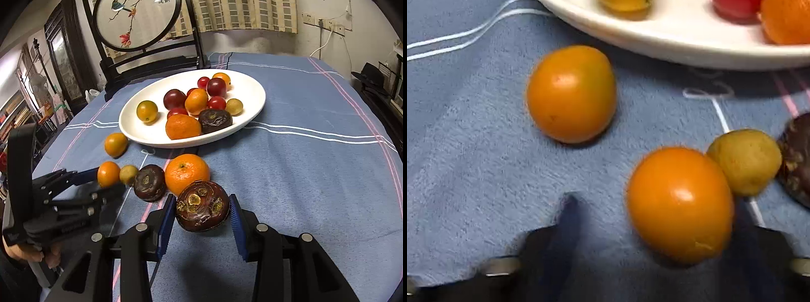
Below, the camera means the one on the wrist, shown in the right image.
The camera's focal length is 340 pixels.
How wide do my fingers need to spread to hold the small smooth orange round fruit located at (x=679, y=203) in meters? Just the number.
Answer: 0.034
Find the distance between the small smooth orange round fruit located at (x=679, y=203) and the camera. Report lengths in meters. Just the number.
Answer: 0.097
